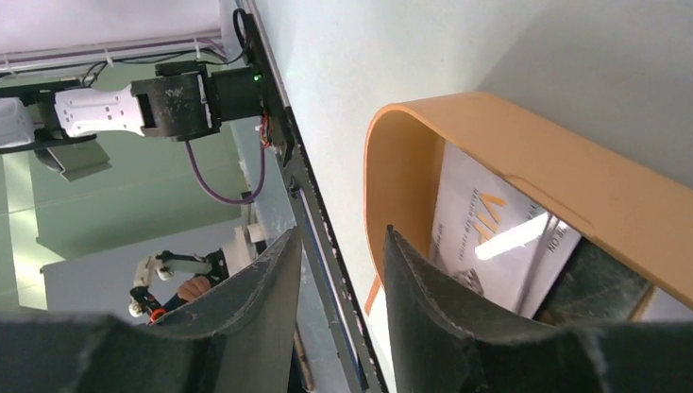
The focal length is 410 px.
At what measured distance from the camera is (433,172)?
19.4cm

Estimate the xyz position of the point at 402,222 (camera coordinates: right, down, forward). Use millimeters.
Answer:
(28, 13, 204)

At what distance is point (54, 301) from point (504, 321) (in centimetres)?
234.9

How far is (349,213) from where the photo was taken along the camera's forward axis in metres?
0.354

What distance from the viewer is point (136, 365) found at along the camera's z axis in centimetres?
3.7

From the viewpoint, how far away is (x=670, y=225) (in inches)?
3.44

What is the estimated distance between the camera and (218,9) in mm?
780

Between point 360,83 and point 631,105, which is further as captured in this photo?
point 360,83

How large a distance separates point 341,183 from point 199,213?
1.901 meters

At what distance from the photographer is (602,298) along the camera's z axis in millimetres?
123

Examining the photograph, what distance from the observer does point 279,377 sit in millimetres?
97

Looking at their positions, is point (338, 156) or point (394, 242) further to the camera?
point (338, 156)

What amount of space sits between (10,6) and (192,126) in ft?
1.476

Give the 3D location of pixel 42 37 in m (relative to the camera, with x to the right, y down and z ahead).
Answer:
(-0.534, -0.280, 0.703)

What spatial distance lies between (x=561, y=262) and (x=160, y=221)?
2.148 meters

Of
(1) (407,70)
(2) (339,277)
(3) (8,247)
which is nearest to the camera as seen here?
(1) (407,70)

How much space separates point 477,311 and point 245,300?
45mm

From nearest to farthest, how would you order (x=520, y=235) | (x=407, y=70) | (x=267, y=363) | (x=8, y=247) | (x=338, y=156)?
(x=267, y=363) → (x=520, y=235) → (x=407, y=70) → (x=338, y=156) → (x=8, y=247)

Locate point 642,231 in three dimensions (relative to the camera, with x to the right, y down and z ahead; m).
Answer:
(0.063, 0.007, 0.085)

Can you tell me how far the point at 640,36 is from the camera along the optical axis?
0.104 metres

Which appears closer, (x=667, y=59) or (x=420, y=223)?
(x=667, y=59)

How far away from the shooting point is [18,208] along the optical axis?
1608 mm

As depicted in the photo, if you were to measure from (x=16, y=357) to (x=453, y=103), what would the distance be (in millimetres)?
136
